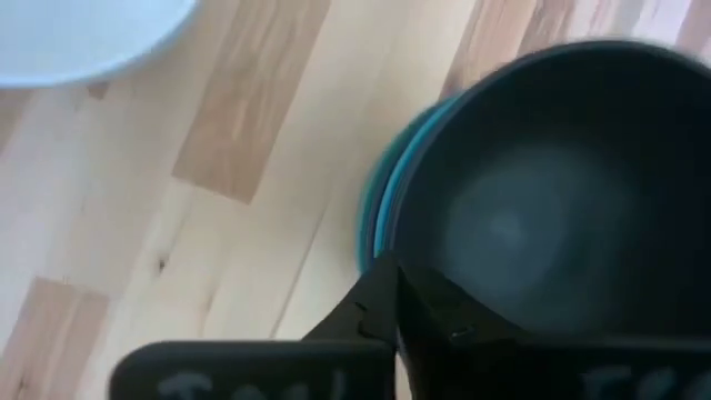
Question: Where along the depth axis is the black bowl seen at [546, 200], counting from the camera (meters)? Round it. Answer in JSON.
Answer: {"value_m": 0.17}

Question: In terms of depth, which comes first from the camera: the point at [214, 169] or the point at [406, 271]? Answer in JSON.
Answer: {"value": "point at [406, 271]"}

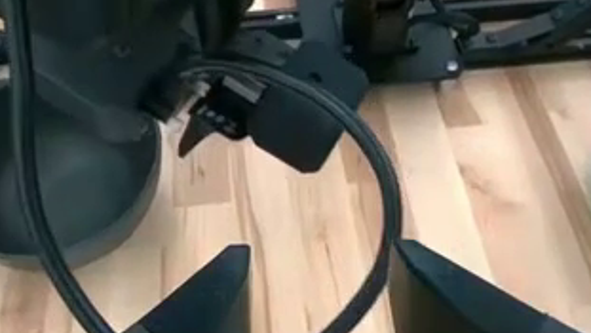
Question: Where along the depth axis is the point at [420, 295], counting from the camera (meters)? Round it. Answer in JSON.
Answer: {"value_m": 0.09}

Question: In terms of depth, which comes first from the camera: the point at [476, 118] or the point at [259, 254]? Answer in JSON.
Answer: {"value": "point at [259, 254]"}

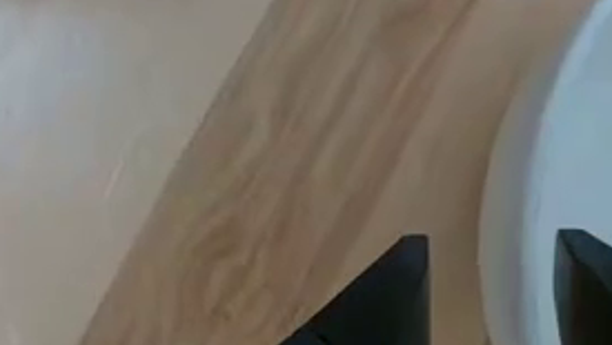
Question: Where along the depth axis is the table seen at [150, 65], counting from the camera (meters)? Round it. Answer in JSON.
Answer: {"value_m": 0.17}

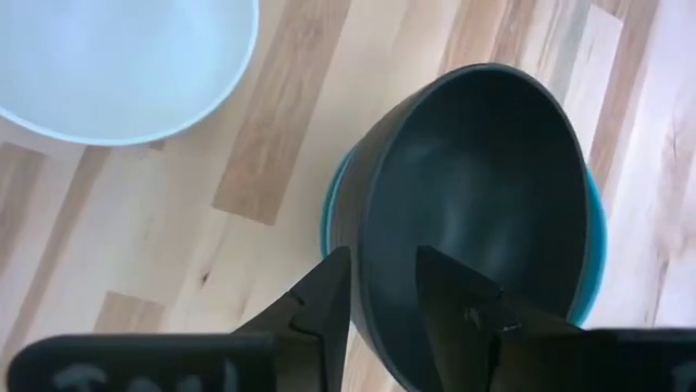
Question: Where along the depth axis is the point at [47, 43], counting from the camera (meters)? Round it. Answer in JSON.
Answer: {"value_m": 0.21}

